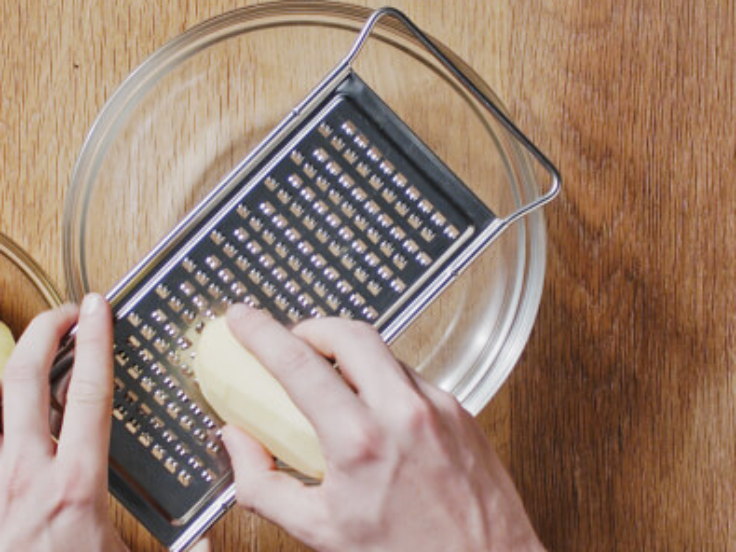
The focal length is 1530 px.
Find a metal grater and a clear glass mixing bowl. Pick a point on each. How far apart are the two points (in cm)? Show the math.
Metal grater: pixel (291, 267), depth ≈ 71.2 cm
Clear glass mixing bowl: pixel (246, 103), depth ≈ 79.5 cm
Gap in the image plane ≈ 9.0 cm
Depth gap = 79.5 - 71.2 = 8.3 cm
Straight-line distance = √(gap in the image plane² + depth gap²) = √(9.0² + 8.3²) = 12.2 cm
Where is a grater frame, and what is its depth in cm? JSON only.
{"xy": [217, 209], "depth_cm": 71.1}
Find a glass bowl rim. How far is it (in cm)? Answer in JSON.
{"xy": [327, 19], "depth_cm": 78.0}
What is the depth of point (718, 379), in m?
0.818
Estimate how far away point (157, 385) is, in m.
0.714
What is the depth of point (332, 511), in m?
0.669
